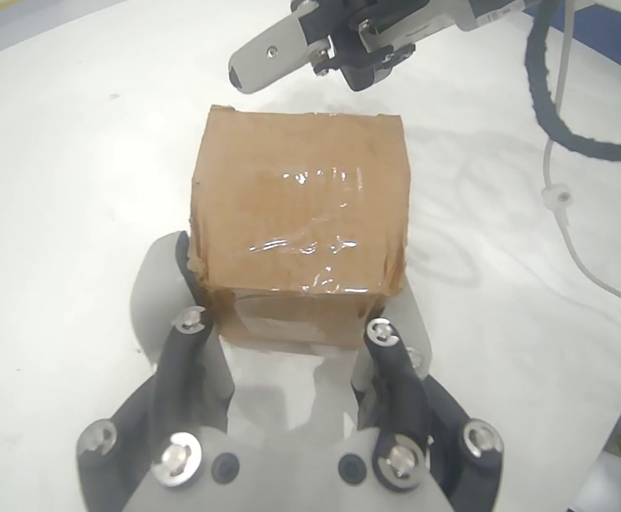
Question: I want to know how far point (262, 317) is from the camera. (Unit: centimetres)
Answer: It's roughly 11.3 cm from the lens.

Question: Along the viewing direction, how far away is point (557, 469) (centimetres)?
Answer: 14.0 cm or so.

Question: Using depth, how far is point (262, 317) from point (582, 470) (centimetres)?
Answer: About 17.7 cm, straight-line.

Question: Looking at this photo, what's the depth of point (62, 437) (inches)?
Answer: Around 5.1 in.

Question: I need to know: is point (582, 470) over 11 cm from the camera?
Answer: yep

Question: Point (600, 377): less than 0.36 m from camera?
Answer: yep

